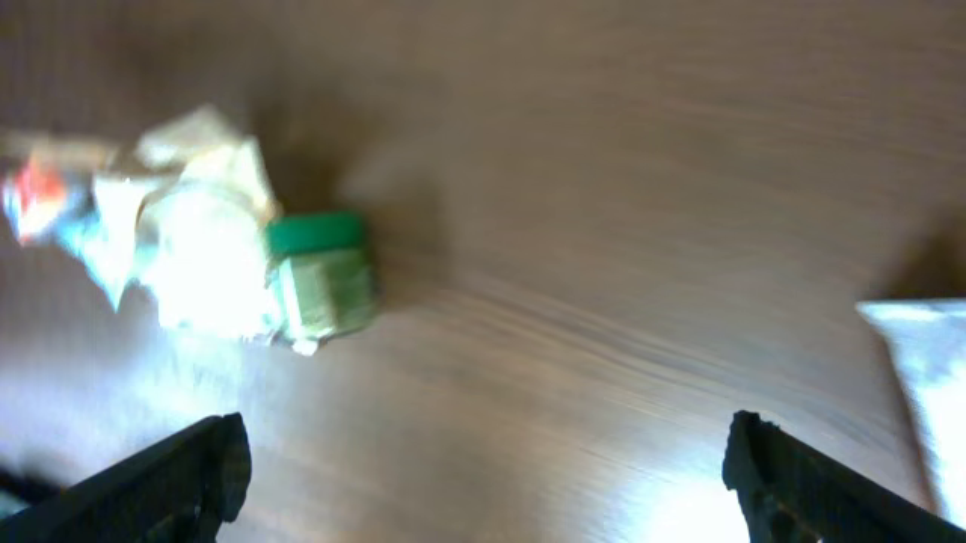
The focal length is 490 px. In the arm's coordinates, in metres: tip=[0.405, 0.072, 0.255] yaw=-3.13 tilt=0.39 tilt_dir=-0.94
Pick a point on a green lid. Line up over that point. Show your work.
Green lid: pixel (320, 233)
Going straight down, the gripper lands at: (567, 279)
Error right in the image ~ -0.169 m
Error up in the image ~ 0.033 m
Image right, in the arm's axes = (cos(yaw), sin(yaw)) = (cos(-3.13), sin(-3.13)) = (-1.000, -0.012)
Image up, in the arm's axes = (-sin(yaw), cos(yaw)) = (0.012, -1.000)
Move = error right * image right + error up * image up = -0.169 * (-1.000, -0.012) + 0.033 * (0.012, -1.000) = (0.169, -0.031) m
Target = tip + move = (0.405, 0.072) + (0.169, -0.031) = (0.574, 0.041) m
Distance to move = sqrt(0.169**2 + (-0.031)**2) = 0.172 m
Already lined up (within 0.02 m)? 0.172 >= 0.02, so no
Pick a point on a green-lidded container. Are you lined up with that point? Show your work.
Green-lidded container: pixel (323, 276)
Going straight down, the gripper lands at: (567, 279)
Error right in the image ~ -0.158 m
Error up in the image ~ 0.004 m
Image right, in the arm's axes = (cos(yaw), sin(yaw)) = (cos(-3.13), sin(-3.13)) = (-1.000, -0.012)
Image up, in the arm's axes = (-sin(yaw), cos(yaw)) = (0.012, -1.000)
Move = error right * image right + error up * image up = -0.158 * (-1.000, -0.012) + 0.004 * (0.012, -1.000) = (0.158, -0.002) m
Target = tip + move = (0.405, 0.072) + (0.158, -0.002) = (0.563, 0.070) m
Distance to move = sqrt(0.158**2 + (-0.002)**2) = 0.158 m
Lined up (within 0.02 m)? 0.158 >= 0.02, so no
